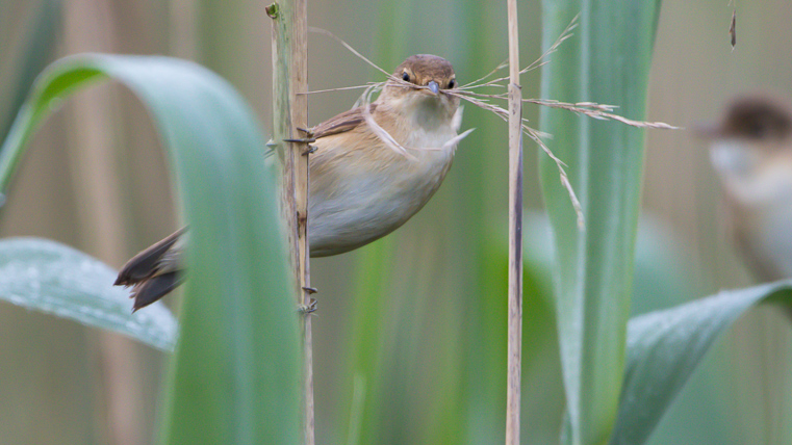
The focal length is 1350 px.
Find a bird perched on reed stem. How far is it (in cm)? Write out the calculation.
Position in the image: (352, 173)
Opposite edges: (134, 307), (460, 109)
Apparent size = sqrt((460 - 134)**2 + (307 - 109)**2) = 381 px
Actual size ~ 10.5 cm
Depth = focal length * actual size / apparent size = 1350 * 10.5 / 381 = 37.2 cm
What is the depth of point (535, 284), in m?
0.554
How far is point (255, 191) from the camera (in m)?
0.264
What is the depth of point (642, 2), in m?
0.345
